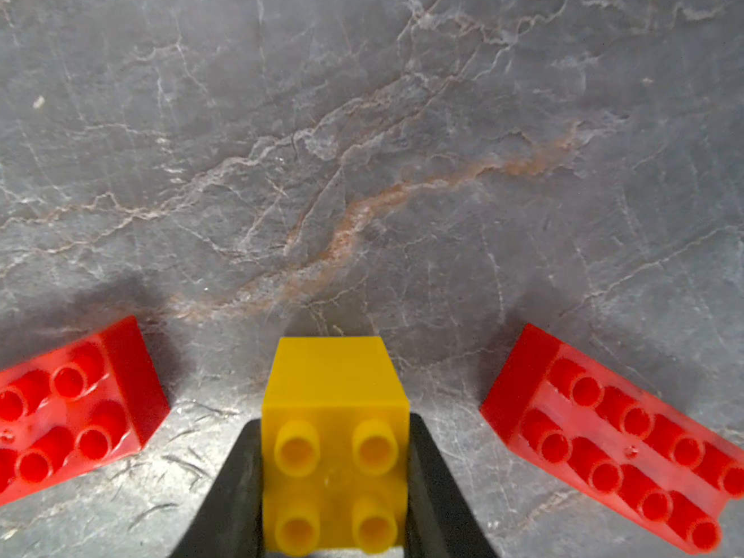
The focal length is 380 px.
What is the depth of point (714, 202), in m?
0.123
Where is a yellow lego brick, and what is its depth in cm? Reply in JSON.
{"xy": [336, 406], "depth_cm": 8.1}
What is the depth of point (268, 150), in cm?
11.7
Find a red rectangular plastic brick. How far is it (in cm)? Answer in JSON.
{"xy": [569, 416], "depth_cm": 10.5}
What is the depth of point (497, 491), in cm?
12.5
